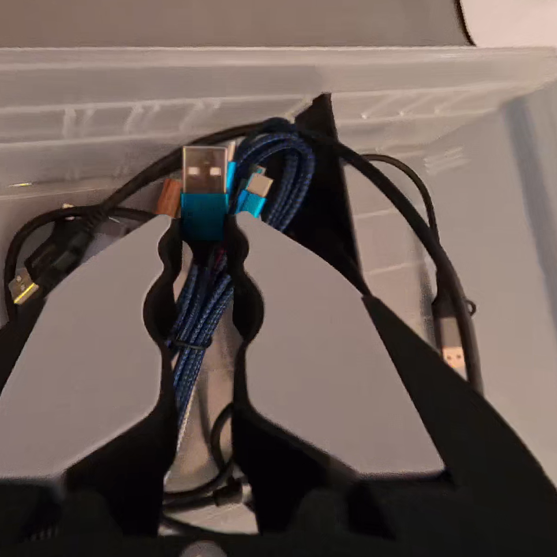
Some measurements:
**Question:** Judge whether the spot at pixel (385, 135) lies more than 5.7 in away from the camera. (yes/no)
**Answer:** yes

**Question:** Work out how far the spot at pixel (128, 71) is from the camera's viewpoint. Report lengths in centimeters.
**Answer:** 13.0

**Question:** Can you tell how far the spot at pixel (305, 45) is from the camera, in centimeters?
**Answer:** 27.6

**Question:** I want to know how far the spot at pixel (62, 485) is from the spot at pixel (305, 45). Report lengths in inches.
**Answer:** 10.9

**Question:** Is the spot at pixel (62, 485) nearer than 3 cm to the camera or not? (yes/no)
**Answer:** no

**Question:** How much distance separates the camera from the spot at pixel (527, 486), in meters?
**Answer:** 0.070

